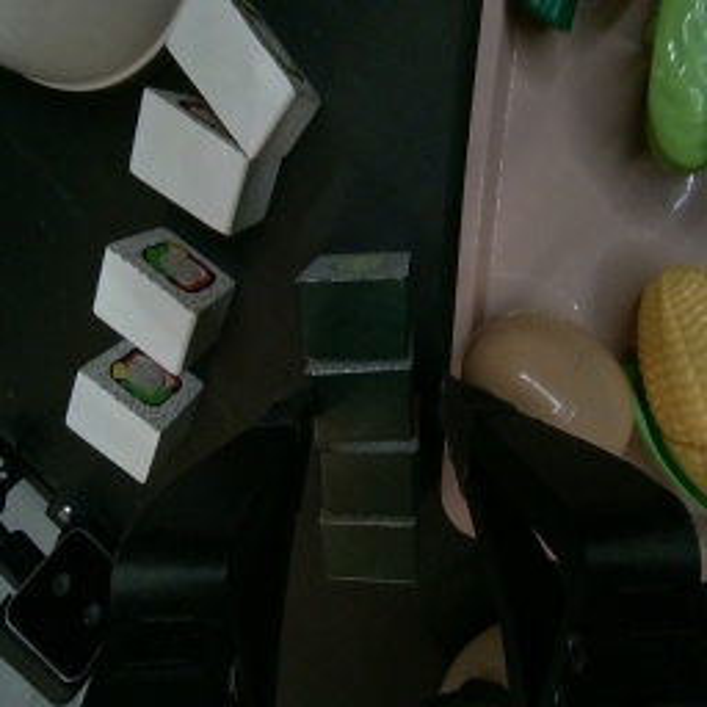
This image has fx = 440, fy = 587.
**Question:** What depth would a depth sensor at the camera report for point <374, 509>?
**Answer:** 155 mm.

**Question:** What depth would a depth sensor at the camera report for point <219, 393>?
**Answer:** 201 mm.

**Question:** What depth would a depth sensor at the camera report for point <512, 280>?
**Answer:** 164 mm.

